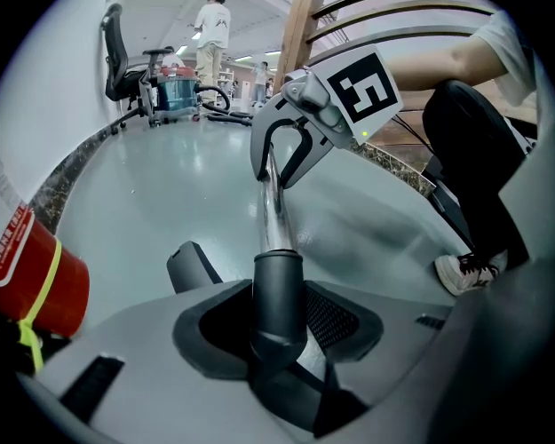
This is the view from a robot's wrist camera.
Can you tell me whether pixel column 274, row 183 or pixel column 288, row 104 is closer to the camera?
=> Pixel column 288, row 104 is the nearer one.
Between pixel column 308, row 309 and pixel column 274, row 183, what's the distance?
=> They're about 14.7 centimeters apart.
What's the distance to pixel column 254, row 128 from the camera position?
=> It's about 13.9 centimeters away.
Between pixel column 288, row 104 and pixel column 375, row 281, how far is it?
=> They're about 28.1 centimeters apart.
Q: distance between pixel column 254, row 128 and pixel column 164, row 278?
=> roughly 21.7 centimeters
